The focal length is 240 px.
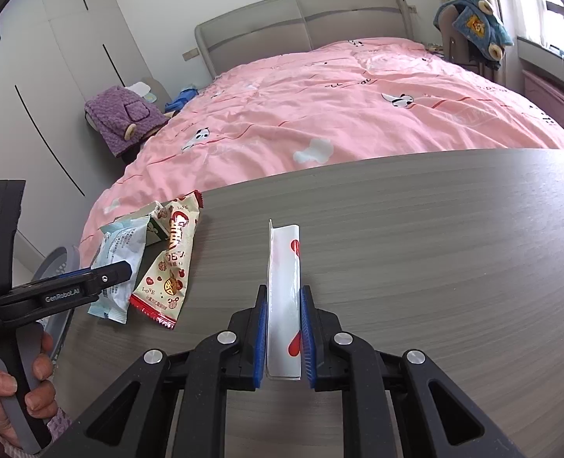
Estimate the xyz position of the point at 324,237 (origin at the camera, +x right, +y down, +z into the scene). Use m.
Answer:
(0.033, 0.007, 0.184)

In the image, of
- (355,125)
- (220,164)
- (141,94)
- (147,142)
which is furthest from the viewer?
(141,94)

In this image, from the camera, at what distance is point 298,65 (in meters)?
1.124

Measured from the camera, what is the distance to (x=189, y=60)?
5.921 feet

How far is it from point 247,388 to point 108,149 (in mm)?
1938

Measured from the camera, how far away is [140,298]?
173mm

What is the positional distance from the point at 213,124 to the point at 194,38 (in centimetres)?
188.0

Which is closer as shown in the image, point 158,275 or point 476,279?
point 476,279

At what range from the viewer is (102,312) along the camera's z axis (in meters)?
0.178

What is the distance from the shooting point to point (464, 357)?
0.306 ft

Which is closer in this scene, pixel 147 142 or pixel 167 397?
pixel 167 397

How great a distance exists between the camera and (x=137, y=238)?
207mm

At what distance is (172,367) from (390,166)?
23.5 cm

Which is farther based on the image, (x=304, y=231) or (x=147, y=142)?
(x=147, y=142)

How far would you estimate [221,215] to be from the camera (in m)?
0.240

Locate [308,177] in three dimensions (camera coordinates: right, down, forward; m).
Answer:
(0.027, -0.053, 0.239)

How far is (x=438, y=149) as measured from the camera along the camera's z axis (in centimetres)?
31.2

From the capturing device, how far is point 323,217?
19.9 centimetres

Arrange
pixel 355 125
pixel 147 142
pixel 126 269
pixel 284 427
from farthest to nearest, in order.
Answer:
pixel 147 142
pixel 355 125
pixel 126 269
pixel 284 427

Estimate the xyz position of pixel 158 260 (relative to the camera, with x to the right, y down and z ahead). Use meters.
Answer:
(-0.113, 0.029, 0.198)

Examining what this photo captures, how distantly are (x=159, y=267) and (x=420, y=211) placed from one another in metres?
0.230

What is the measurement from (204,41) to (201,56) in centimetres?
22.1

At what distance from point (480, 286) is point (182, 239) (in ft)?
0.776
